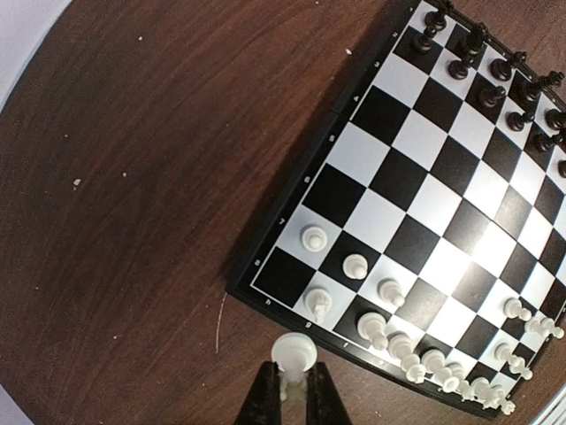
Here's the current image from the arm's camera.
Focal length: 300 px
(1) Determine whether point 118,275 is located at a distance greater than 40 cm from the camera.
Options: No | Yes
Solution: No
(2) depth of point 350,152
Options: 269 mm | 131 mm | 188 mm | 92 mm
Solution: 188 mm
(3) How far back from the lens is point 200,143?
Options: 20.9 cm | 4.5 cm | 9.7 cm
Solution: 20.9 cm
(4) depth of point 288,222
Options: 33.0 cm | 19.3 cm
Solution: 19.3 cm
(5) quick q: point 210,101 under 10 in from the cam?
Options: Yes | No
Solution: Yes
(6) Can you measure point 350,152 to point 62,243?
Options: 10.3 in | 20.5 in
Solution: 10.3 in
